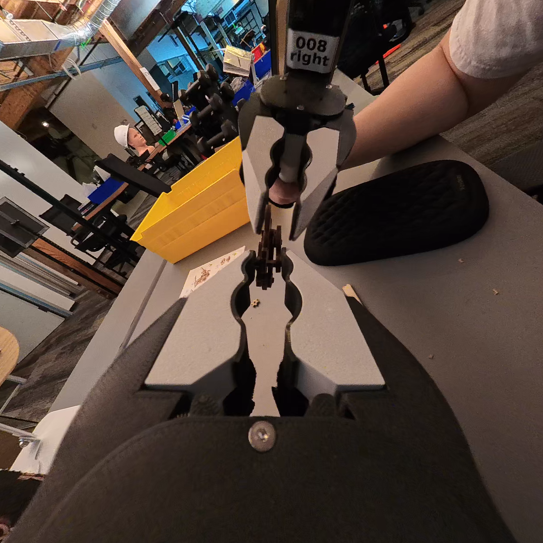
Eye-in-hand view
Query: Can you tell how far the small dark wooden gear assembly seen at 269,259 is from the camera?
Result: 0.138 m
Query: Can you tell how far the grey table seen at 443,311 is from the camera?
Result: 0.186 m
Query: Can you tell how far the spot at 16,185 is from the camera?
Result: 3.744 m
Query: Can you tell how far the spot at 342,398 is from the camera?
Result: 0.062 m
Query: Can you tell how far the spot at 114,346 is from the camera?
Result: 0.456 m
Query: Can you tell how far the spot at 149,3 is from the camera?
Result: 4.319 m
